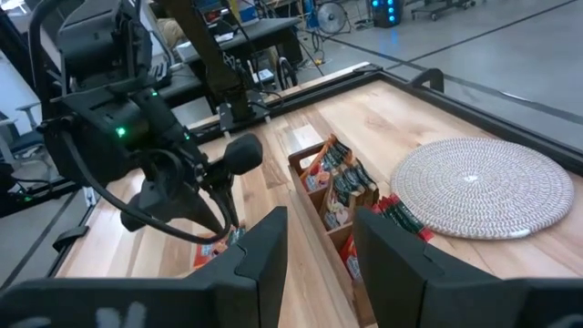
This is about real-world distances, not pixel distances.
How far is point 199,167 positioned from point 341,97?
489 mm

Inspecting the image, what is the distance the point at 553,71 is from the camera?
231.2 centimetres

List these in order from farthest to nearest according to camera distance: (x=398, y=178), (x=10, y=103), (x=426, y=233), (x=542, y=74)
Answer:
(x=10, y=103) → (x=542, y=74) → (x=398, y=178) → (x=426, y=233)

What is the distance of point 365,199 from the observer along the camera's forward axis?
0.314 m

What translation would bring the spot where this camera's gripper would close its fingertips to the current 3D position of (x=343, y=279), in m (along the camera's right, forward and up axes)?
(0.038, 0.165, -0.087)

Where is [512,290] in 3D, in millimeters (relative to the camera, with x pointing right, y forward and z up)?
(29, 38, -16)

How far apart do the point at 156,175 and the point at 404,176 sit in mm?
320

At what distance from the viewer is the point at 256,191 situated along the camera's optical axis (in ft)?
1.642

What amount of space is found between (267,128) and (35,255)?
0.507m

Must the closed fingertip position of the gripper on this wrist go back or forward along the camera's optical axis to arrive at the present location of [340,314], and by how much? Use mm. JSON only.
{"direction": "forward", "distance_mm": 179}

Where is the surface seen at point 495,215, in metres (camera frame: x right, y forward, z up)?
(0.224, 0.322, -0.054)

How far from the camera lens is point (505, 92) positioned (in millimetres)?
2259

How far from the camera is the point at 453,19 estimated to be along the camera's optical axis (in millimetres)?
4113

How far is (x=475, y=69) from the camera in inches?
106.44

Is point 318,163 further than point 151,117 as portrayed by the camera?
Yes

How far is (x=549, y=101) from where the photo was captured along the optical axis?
2004mm

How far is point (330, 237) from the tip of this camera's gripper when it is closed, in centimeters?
21.5

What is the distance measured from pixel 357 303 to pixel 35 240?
642 millimetres

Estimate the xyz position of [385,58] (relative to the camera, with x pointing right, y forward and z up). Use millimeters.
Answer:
(1115, 3492, 1277)

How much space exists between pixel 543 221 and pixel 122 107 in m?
0.426

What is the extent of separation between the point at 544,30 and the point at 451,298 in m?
4.180

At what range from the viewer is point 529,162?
37.0 cm

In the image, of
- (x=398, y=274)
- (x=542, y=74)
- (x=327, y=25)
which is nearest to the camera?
(x=398, y=274)

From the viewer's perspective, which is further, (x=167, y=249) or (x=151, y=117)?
(x=167, y=249)

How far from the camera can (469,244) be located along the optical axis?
31.0 cm

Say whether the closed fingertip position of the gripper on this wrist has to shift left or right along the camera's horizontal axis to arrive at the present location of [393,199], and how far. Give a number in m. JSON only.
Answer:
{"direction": "right", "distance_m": 0.091}

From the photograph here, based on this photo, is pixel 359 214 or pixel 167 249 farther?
pixel 167 249
